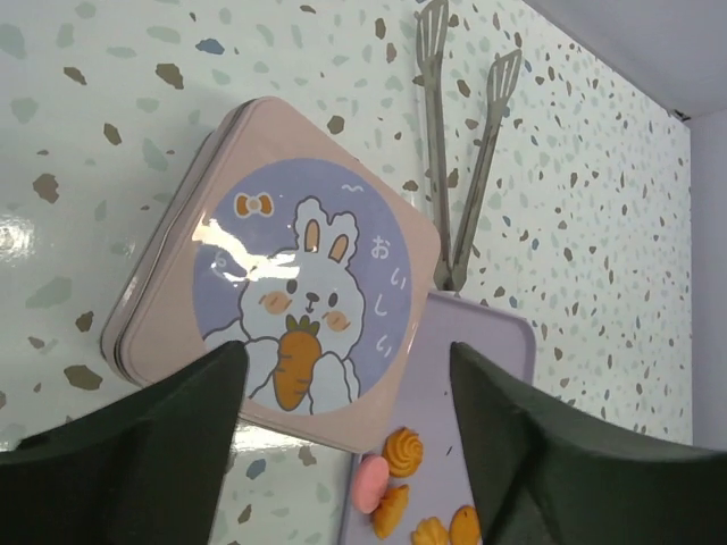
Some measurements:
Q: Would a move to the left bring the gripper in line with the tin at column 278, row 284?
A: Yes.
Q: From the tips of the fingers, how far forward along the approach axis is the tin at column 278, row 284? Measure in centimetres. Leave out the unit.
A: 9.3
